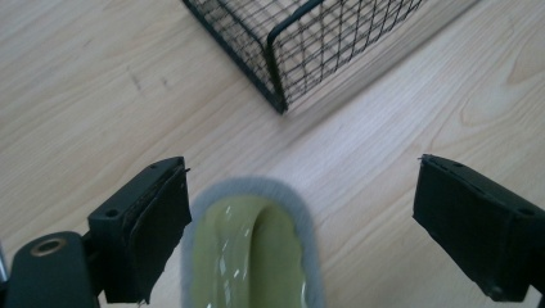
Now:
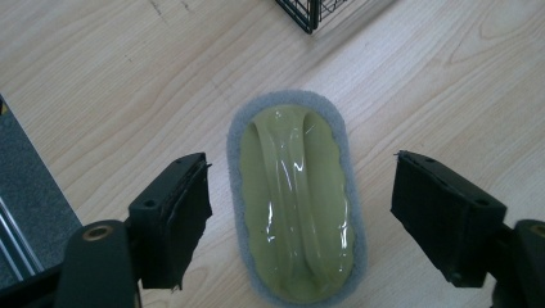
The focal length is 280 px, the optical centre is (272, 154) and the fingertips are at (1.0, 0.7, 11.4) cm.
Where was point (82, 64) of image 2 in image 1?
[58, 136]
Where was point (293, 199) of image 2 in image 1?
[230, 307]
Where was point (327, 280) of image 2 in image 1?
out of view
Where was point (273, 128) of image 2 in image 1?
[219, 229]
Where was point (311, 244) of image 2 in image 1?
out of view
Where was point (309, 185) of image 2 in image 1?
[251, 294]
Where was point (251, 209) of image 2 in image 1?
out of view
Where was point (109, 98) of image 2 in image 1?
[77, 171]
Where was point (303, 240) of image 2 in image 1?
out of view
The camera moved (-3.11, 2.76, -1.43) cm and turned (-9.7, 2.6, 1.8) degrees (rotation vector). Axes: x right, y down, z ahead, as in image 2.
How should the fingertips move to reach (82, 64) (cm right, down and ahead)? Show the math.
In image 1: (58, 136)
Lens distortion: small
With the camera's turn undone = (58, 136) rotated by (9.7, -2.6, -1.8) degrees = (30, 93)
Disparity in x = 30 - 82 = -52 px
Pixels from centre = 30 - 272 = -242 px
Depth = (focal length * move right - pixels from centre * move ahead) / disparity = (280 * (-3.11) - (-242) * (-1.43)) / (-52) = (-870.8 - 346.06) / (-52) = -1216.86 / (-52) = 23.4 cm
Right of the camera ≈ -16.0 cm
Down from the camera ≈ -7.6 cm
Offset = (right, down, depth) - fingertips = (-16.0, -7.6, 23.4) - (1.0, 0.7, 11.4) = (-17.0, -8.3, 12.0) cm
If I closed now, would that point be between the fingertips? no
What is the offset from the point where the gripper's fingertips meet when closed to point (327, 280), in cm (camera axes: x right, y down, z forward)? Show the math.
In image 1: out of view, so can't triangulate
Depth by eye ≈ 15.0 cm
Right of the camera = (x - centre x) * depth / focal length = (327 - 272) * 15.0 / 280 = 2.9 cm
Down from the camera = (y - centre y) * depth / focal length = (280 - 154) * 15.0 / 280 = 6.8 cm
Offset = (right, down, depth) - fingertips = (2.9, 6.8, 15.0) - (1.0, 0.7, 11.4) = (1.9, 6.1, 3.6) cm
If I closed now, would that point be between the fingertips? no
